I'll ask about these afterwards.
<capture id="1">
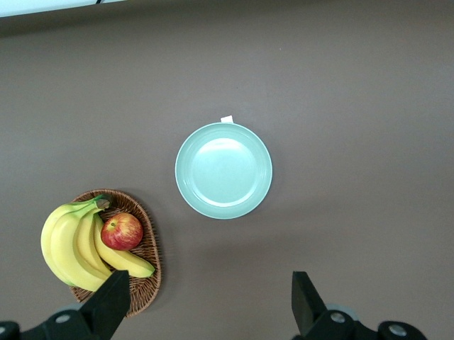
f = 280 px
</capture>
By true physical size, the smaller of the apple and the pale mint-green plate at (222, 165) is the apple.
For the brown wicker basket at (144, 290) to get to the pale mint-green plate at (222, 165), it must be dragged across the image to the right.
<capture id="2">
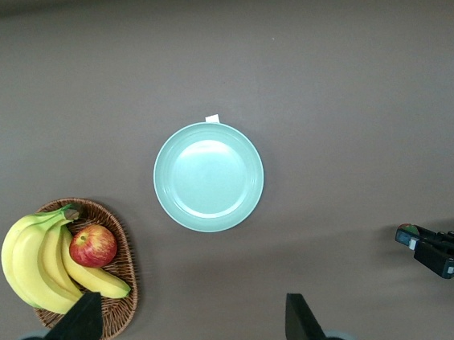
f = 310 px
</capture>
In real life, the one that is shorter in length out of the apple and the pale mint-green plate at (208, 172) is the apple.
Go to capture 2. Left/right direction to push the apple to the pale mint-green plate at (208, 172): right.
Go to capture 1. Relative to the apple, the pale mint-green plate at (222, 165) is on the right in the image.
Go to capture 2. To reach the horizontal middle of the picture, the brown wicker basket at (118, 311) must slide right.
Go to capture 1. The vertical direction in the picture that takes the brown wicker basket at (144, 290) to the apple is up.
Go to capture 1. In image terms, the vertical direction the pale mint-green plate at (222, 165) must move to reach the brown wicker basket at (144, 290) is down.
